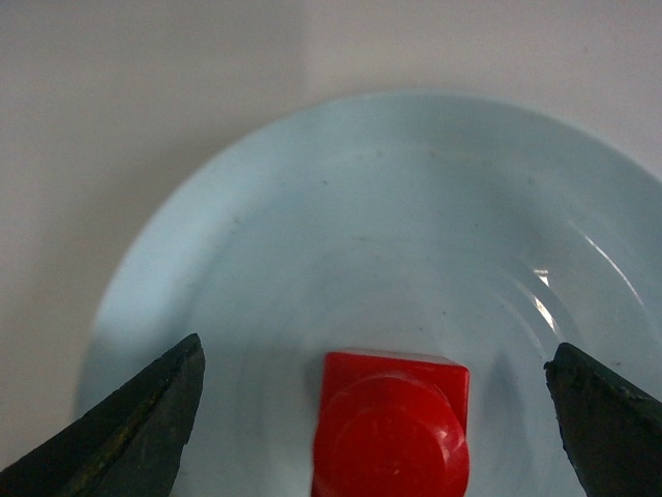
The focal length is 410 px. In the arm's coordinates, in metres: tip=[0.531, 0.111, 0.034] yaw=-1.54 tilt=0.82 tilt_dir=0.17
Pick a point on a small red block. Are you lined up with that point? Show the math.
Small red block: at (391, 425)
Where the gripper would land if lowered vertically: (379, 355)
Offset right in the image ≈ 0.005 m
Offset up in the image ≈ -0.014 m
Image right, in the arm's axes = (cos(yaw), sin(yaw)) = (cos(-1.54), sin(-1.54)) = (0.031, -1.000)
Image up, in the arm's axes = (-sin(yaw), cos(yaw)) = (1.000, 0.031)
Move = offset right × image right + offset up × image up = 0.005 × (0.031, -1.000) + (-0.014) × (1.000, 0.031) = (-0.014, -0.005) m
Target = tip + move = (0.531, 0.111) + (-0.014, -0.005) = (0.517, 0.106) m
Distance to move = √((-0.014)² + (-0.005)²) = 0.015 m
Lined up (within 0.02 m)? 0.015 < 0.02, so yes
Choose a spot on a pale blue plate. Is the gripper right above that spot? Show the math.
Pale blue plate: at (362, 206)
Where the gripper would land if lowered vertically: (379, 355)
Offset right in the image ≈ -0.005 m
Offset up in the image ≈ 0.047 m
Image right, in the arm's axes = (cos(yaw), sin(yaw)) = (cos(-1.54), sin(-1.54)) = (0.031, -1.000)
Image up, in the arm's axes = (-sin(yaw), cos(yaw)) = (1.000, 0.031)
Move = offset right × image right + offset up × image up = -0.005 × (0.031, -1.000) + 0.047 × (1.000, 0.031) = (0.047, 0.006) m
Target = tip + move = (0.531, 0.111) + (0.047, 0.006) = (0.578, 0.117) m
Distance to move = √(0.047² + 0.006²) = 0.047 m
Lined up (within 0.02 m)? 0.047 ≥ 0.02, so no
